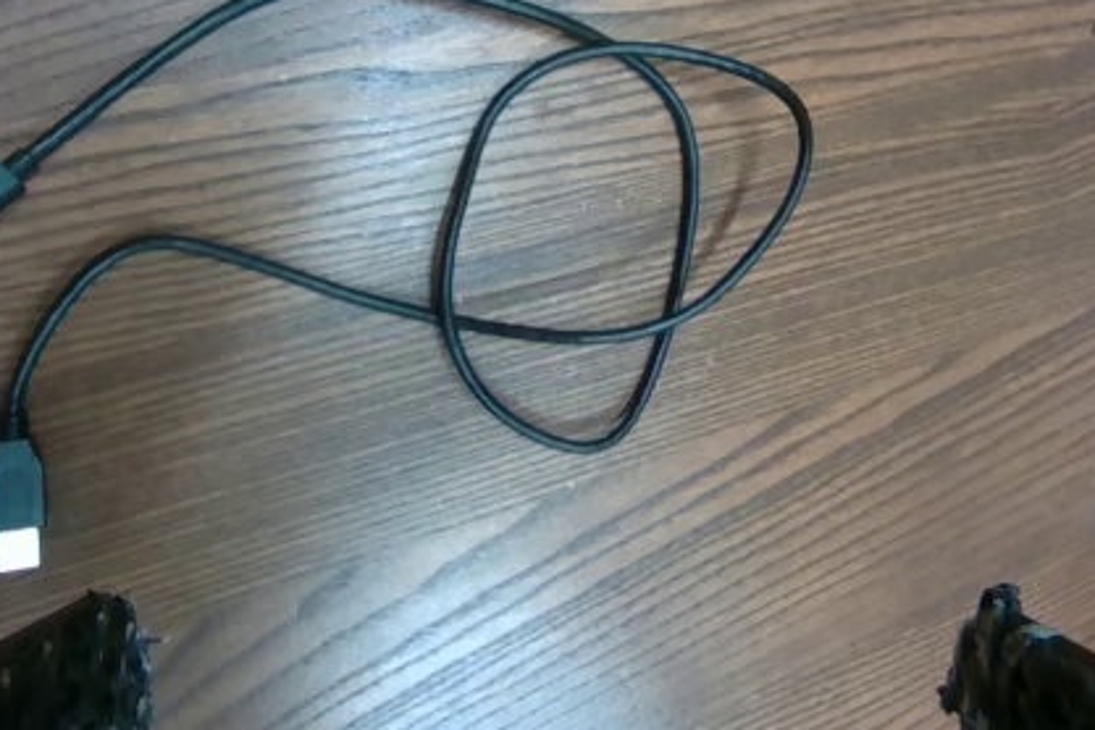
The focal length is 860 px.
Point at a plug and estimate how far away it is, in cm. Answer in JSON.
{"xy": [17, 513], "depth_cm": 24.9}
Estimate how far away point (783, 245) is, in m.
0.320
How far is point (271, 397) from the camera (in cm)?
27.4
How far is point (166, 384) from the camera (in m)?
0.264
